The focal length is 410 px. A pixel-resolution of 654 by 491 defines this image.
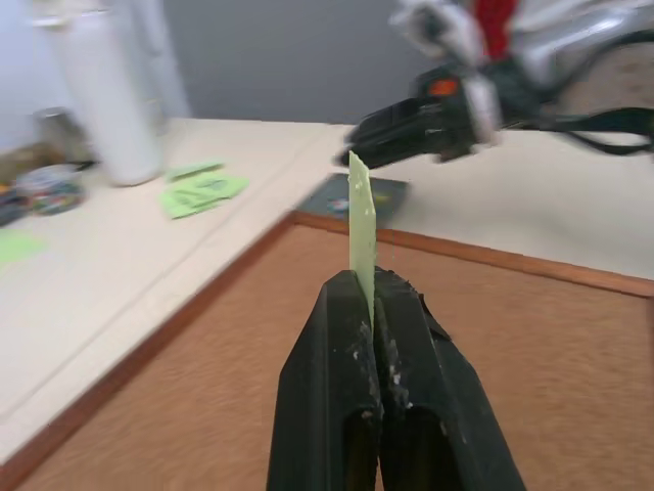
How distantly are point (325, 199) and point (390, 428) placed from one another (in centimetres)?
35.5

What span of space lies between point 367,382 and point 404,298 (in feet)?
0.069

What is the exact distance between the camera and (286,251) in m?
0.327

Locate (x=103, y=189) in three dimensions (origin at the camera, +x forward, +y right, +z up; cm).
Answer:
(50.5, -28.2, 7.4)

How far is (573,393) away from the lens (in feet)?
0.650

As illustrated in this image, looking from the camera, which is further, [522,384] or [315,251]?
[315,251]

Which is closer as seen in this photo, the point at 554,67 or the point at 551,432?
the point at 551,432

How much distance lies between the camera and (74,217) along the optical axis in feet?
1.481

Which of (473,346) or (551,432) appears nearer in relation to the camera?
(551,432)

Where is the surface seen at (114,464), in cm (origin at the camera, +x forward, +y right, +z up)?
(19.2, -10.2, -10.5)

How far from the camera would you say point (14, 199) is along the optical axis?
46.6 cm

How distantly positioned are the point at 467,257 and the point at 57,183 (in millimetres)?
442

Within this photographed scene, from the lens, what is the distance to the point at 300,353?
0.066 meters

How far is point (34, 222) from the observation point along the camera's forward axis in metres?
0.450

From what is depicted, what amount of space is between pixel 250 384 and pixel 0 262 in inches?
12.82

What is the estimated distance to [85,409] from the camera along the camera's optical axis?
0.719 feet

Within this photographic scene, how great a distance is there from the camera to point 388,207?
0.378 m

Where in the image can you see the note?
(360, 220)
